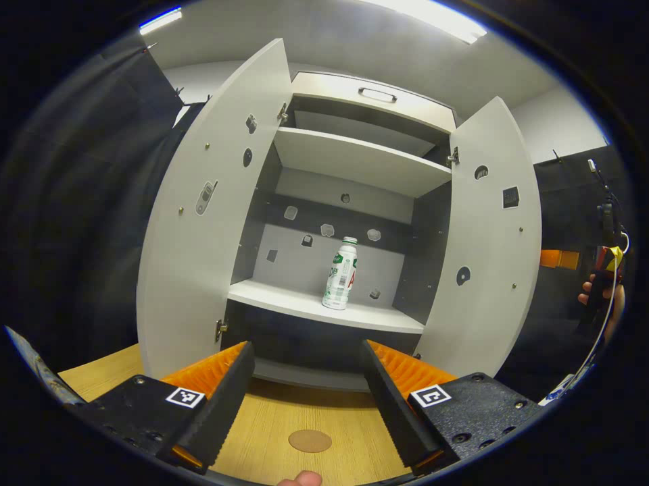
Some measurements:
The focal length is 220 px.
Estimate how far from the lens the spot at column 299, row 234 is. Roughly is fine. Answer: 71 centimetres
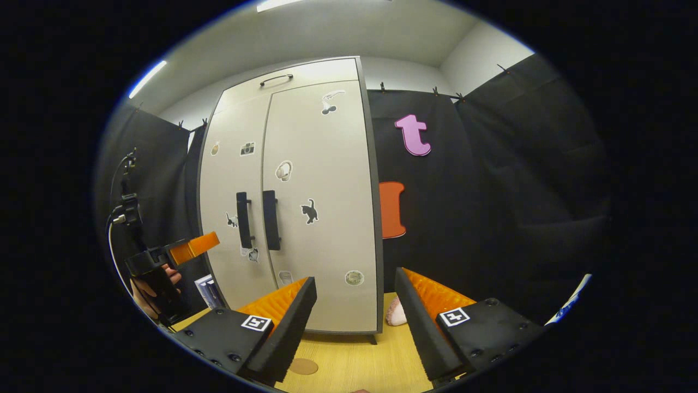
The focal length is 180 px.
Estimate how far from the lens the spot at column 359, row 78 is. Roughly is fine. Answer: 40 centimetres
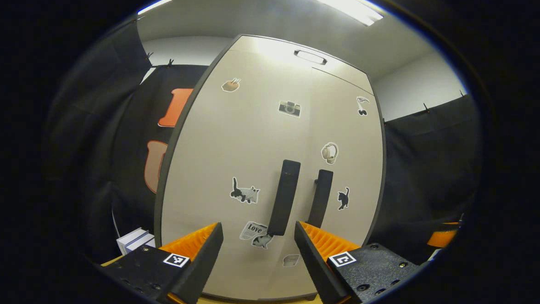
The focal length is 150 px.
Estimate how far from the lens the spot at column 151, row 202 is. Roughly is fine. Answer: 58 centimetres
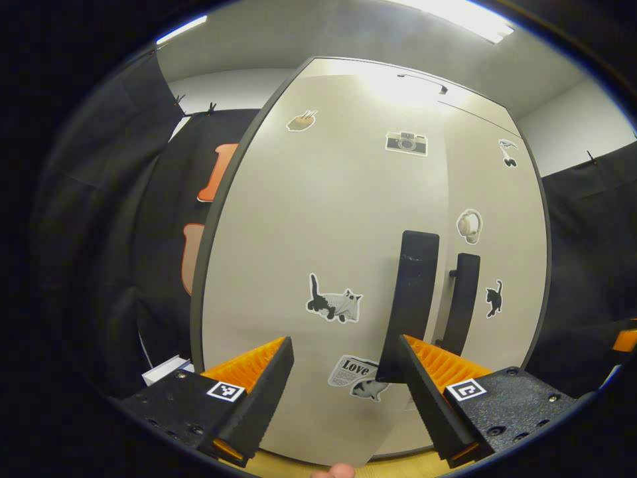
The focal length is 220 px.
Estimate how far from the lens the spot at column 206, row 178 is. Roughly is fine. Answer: 74 centimetres
